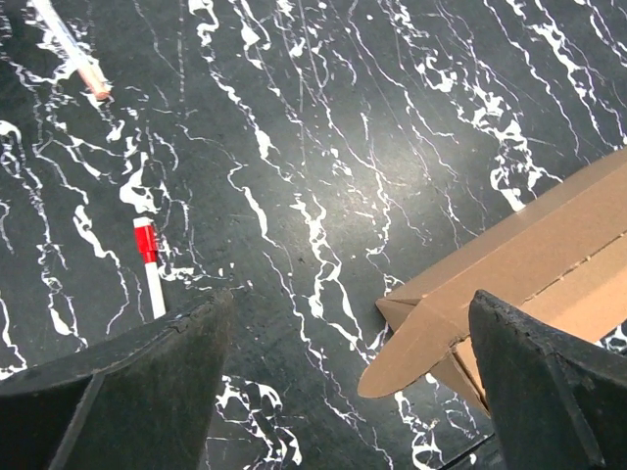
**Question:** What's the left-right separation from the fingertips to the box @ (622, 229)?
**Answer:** Best guess: 12.2 centimetres to the right.

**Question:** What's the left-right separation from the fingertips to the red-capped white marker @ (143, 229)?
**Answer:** Best guess: 18.7 centimetres to the left.

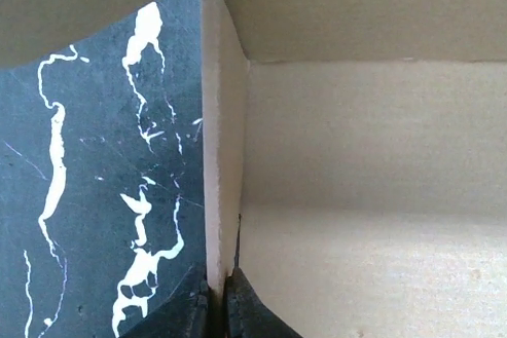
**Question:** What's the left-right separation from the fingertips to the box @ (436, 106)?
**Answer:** Best guess: 7.8 centimetres to the right.

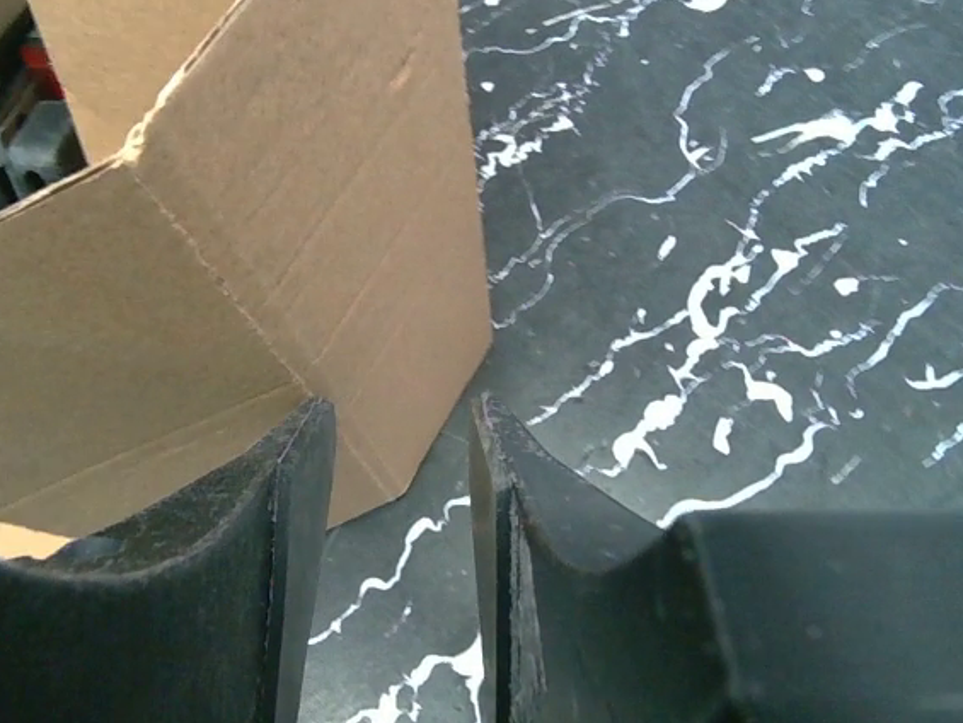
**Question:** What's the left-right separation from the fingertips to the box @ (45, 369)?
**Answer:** Best guess: 5.7 centimetres to the left.

